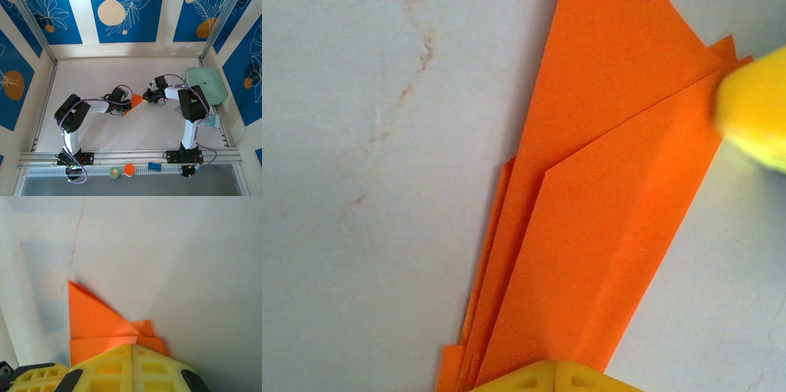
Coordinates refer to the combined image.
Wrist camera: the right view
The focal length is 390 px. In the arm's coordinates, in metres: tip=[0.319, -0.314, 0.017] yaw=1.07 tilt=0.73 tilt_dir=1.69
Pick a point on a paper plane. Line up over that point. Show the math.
Paper plane: at (607, 219)
Spot straight below the gripper: (547, 379)
Gap right in the image ≈ 0.018 m
Gap up in the image ≈ 0.040 m
Image right, in the arm's axes = (cos(yaw), sin(yaw)) = (cos(1.07), sin(1.07)) = (0.480, 0.877)
Image up, in the arm's axes = (-sin(yaw), cos(yaw)) = (-0.877, 0.480)
Move = gap right * image right + gap up * image up = 0.018 * (0.480, 0.877) + 0.040 * (-0.877, 0.480) = (-0.026, 0.035) m
Goal = tip + move = (0.319, -0.314) + (-0.026, 0.035) = (0.293, -0.279) m
Distance to move = sqrt((-0.026)^2 + 0.035^2) = 0.044 m
Lined up before the move (within 0.02 m)? 0.044 >= 0.02, so no
